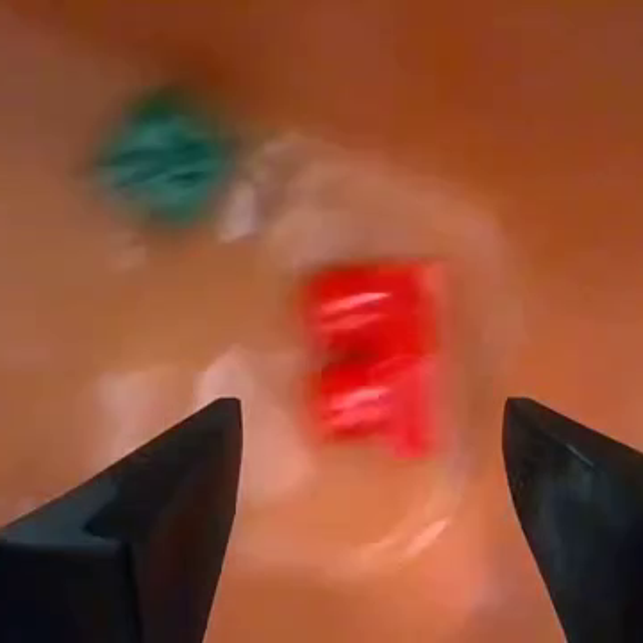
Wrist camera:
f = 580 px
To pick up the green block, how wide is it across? about 3.7 cm
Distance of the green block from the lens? about 18.4 cm
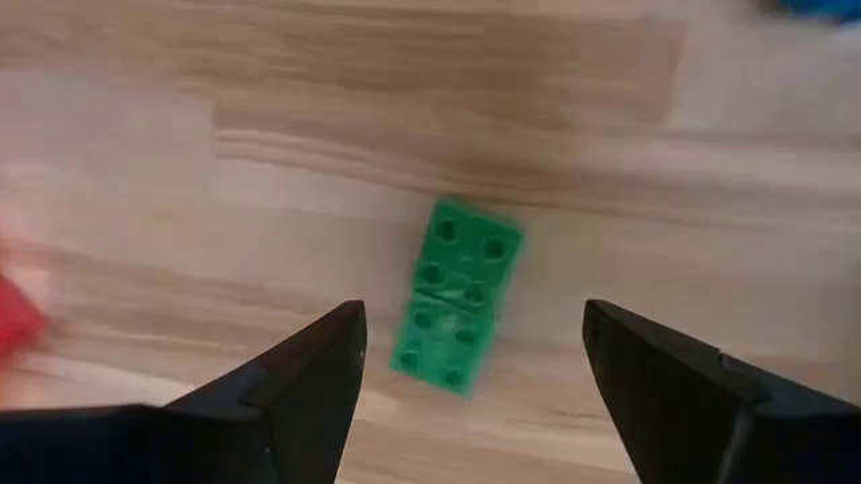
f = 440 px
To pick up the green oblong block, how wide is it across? about 3.1 cm
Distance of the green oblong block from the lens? about 14.8 cm
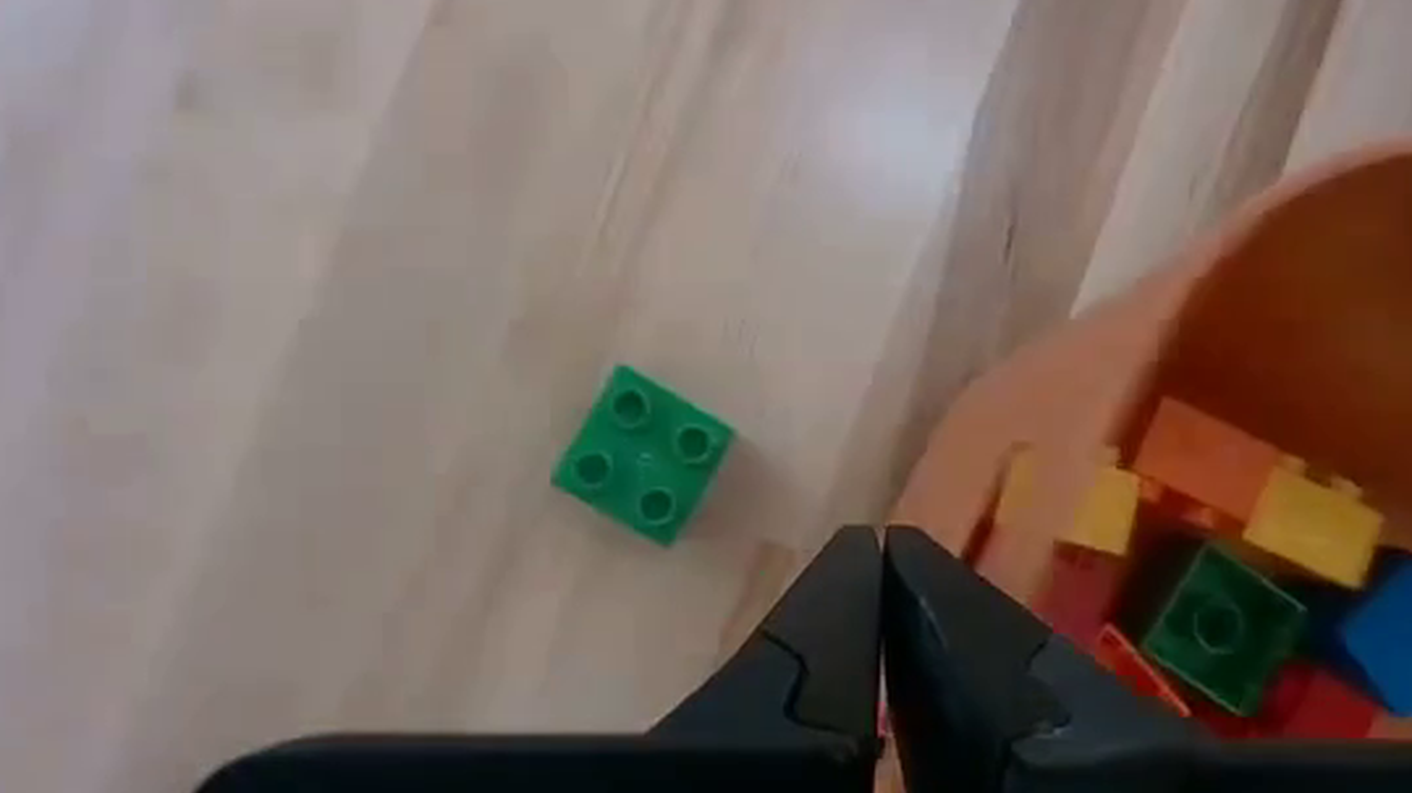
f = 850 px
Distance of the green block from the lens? about 19.4 cm
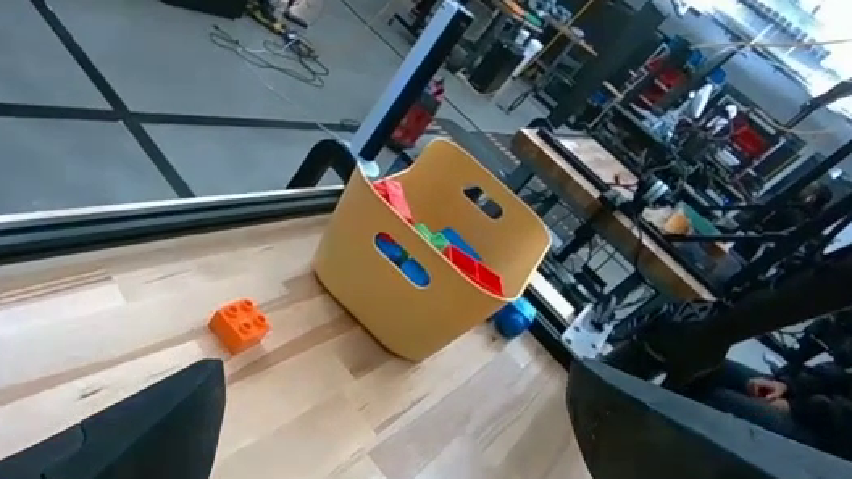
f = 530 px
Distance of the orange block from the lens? about 38.8 cm
